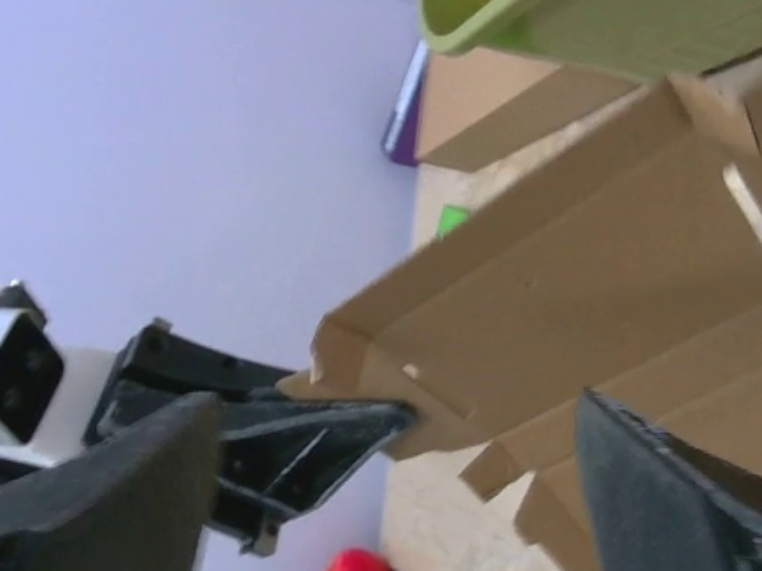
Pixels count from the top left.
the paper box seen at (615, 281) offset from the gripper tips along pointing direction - 5.9 centimeters.
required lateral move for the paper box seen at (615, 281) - Right.
